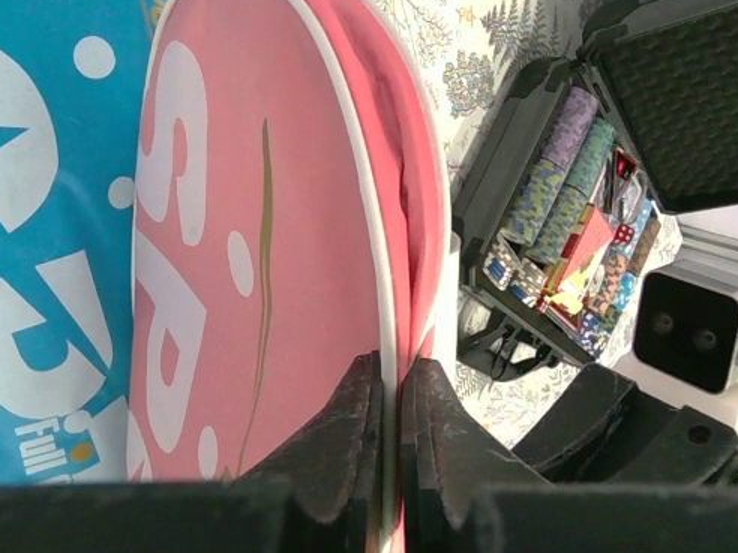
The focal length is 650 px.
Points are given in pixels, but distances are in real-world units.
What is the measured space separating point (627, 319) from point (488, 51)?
0.576 m

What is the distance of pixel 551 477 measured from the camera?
8.09 inches

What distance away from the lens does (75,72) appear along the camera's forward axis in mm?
284

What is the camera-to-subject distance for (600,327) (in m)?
0.701

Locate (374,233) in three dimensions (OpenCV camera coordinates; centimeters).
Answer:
(0.1, -0.8, 12.4)

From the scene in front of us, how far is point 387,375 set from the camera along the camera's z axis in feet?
0.397

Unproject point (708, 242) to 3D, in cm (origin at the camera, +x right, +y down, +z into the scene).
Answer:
(54.9, -5.6, 100.4)

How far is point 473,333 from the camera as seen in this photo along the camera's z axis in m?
0.627

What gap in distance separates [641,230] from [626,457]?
53.2cm

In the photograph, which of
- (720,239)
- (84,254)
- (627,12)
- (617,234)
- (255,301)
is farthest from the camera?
(720,239)

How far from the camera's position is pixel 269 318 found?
0.580ft

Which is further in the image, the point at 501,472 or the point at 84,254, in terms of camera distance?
the point at 84,254

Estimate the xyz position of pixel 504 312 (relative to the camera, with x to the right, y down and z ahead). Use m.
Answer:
(0.120, 0.032, 0.562)

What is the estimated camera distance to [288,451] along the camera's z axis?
0.087 m

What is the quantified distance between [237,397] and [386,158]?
0.342ft

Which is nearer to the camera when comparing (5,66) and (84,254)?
(5,66)

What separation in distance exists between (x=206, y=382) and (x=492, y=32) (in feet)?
1.329

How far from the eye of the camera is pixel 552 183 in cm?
52.4

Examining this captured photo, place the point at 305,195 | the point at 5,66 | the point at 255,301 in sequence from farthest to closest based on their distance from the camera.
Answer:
the point at 5,66
the point at 255,301
the point at 305,195

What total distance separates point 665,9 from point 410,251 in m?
0.463

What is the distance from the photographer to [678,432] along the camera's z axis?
0.208 meters

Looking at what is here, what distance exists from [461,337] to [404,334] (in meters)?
0.498

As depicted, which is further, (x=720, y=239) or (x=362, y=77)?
(x=720, y=239)
